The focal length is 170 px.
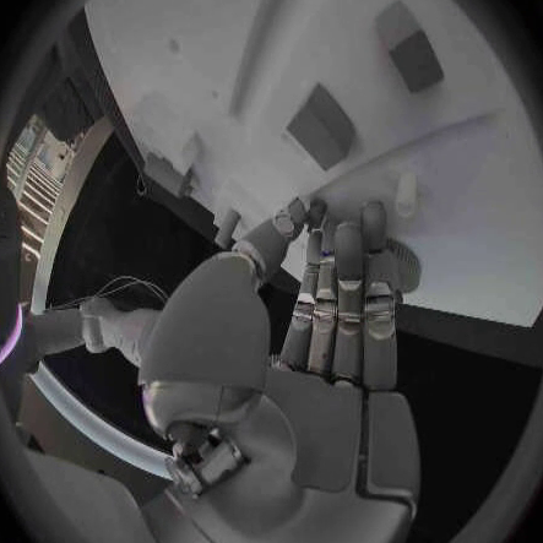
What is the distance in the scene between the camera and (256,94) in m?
0.066

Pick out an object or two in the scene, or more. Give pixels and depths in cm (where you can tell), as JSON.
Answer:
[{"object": "small peg", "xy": [407, 194], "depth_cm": 5.7}, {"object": "board", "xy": [466, 223]}]

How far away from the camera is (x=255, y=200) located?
15.9cm

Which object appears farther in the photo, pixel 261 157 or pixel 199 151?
pixel 199 151

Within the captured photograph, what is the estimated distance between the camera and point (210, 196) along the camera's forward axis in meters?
0.218

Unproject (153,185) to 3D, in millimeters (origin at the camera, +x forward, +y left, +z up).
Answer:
(360, 318, 186)

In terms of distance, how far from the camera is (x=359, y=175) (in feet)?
0.254

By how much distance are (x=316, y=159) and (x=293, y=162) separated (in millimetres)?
39

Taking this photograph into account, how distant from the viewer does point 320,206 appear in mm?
110

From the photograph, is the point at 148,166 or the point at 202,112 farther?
the point at 148,166

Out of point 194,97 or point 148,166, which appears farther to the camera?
point 148,166

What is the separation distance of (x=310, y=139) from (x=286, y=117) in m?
0.028

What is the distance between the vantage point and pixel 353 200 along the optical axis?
0.095 m

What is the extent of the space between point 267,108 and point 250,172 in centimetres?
6.0

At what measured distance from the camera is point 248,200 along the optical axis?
16.1 centimetres

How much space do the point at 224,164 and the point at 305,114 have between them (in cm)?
11.1

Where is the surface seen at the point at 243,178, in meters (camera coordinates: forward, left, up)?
(0.138, 0.025, 0.067)

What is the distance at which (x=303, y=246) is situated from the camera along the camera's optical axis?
20.0 cm
